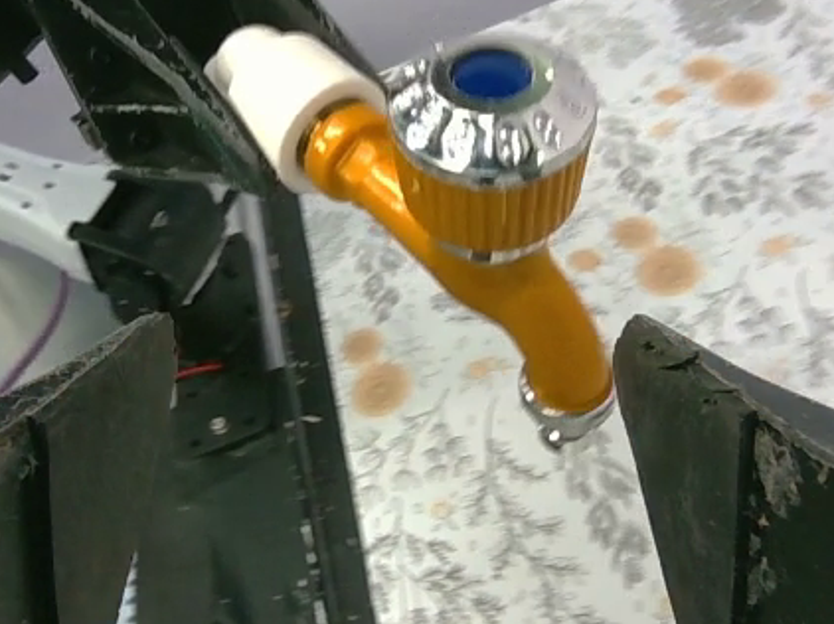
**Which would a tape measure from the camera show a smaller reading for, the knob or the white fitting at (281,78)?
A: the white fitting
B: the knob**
B

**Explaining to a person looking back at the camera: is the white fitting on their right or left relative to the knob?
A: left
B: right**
B

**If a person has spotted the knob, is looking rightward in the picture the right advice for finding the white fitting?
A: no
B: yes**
A

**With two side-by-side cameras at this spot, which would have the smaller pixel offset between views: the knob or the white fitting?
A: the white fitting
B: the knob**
A

